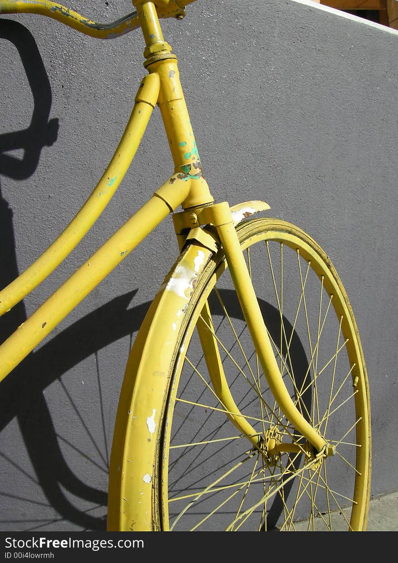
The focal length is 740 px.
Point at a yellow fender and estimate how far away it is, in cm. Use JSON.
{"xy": [148, 396], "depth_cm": 87.6}
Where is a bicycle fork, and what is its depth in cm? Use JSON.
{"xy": [255, 331], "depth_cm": 99.0}
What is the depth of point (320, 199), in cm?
140.8
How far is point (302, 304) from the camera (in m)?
1.43
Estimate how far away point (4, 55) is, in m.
1.12
